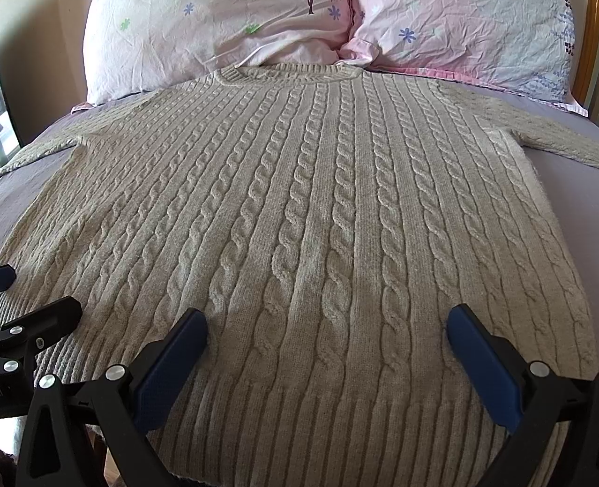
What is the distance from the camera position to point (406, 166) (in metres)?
0.191

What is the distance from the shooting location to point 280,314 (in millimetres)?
123

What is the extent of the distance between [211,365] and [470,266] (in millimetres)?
130

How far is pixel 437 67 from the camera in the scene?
1.204 ft

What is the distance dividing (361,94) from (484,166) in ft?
0.558

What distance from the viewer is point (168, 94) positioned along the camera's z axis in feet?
1.191

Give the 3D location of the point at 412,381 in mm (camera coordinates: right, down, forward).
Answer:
(43, 54, 97)

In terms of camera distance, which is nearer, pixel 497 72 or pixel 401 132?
pixel 401 132

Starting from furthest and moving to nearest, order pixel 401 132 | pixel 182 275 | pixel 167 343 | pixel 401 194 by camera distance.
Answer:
pixel 401 132 > pixel 401 194 > pixel 182 275 > pixel 167 343

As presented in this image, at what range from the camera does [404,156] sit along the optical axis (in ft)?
0.654

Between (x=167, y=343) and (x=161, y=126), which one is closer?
(x=167, y=343)

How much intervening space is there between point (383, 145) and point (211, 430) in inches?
8.51

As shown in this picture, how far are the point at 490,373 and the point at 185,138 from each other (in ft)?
0.911

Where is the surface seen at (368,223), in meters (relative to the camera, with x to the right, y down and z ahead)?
(0.038, -0.011, 0.155)

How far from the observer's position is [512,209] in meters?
0.153

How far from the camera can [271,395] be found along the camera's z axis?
9.9 cm

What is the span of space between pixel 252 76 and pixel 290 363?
400 millimetres

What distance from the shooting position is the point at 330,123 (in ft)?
0.793

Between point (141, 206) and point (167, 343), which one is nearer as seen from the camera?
point (167, 343)

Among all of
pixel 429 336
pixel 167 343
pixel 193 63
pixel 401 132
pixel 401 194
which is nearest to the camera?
pixel 167 343

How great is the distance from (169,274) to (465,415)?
149 millimetres

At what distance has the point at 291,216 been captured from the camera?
16.2 cm

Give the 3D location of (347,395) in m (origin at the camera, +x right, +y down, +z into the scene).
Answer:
(0.017, 0.057, 0.097)
